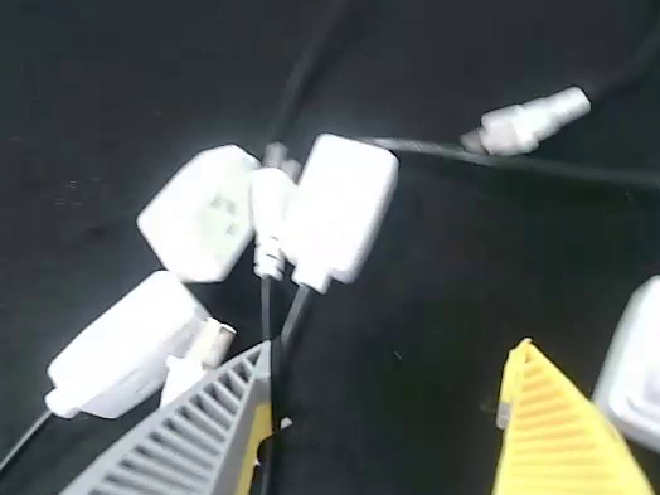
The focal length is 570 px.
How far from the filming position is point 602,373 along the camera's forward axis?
0.631ft

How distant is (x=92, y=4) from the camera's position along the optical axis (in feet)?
0.926

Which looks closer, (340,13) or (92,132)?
(92,132)

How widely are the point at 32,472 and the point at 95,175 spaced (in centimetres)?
11.7

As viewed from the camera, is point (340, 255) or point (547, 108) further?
point (547, 108)

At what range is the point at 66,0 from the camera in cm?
28.5

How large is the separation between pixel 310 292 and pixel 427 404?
5.6 centimetres

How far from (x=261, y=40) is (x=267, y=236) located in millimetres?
108

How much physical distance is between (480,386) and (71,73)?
22.4 centimetres

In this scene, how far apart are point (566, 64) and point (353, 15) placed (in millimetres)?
97

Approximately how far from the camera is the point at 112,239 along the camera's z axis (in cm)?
22.5

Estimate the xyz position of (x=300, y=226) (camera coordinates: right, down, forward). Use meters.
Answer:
(-0.011, -0.008, 0.205)

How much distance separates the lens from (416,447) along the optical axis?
0.187 metres

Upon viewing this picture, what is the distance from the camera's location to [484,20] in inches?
10.38

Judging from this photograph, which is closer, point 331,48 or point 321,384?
point 321,384

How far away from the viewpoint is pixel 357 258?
8.00 inches

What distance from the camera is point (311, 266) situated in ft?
0.673

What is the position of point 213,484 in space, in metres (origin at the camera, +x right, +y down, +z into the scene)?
(-0.018, 0.036, 0.085)

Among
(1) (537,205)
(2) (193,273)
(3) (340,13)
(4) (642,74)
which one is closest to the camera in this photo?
(2) (193,273)

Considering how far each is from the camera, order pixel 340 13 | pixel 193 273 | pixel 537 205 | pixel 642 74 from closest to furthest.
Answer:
pixel 193 273
pixel 537 205
pixel 642 74
pixel 340 13

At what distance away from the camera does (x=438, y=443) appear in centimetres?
18.7

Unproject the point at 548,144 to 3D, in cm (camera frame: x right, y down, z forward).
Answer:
(8.7, -4.1, 23.3)

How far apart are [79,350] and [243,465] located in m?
0.099
